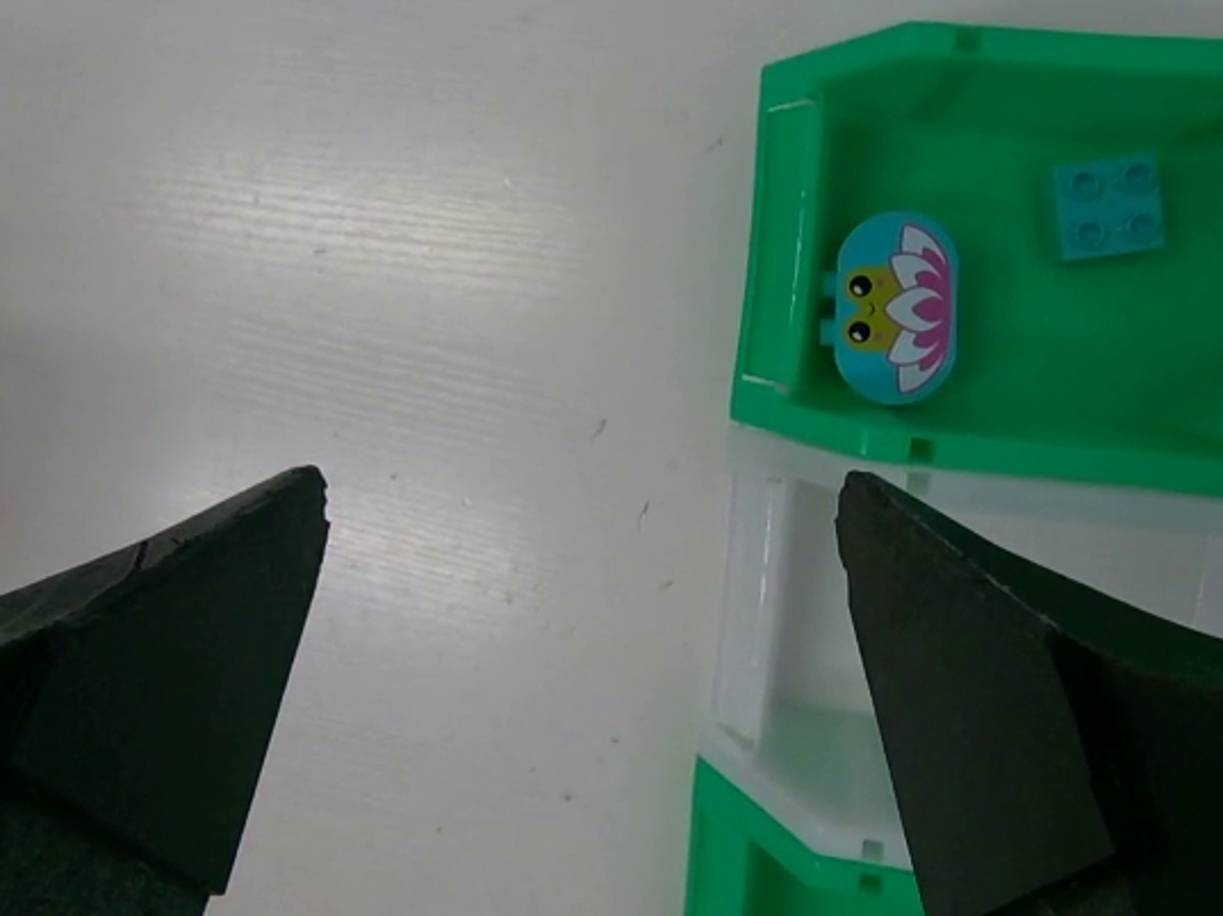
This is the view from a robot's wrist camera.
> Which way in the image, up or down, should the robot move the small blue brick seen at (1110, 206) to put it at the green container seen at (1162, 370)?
Down.
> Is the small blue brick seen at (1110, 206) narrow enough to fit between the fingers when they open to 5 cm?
Yes.
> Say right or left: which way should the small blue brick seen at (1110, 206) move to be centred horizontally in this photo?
Left.
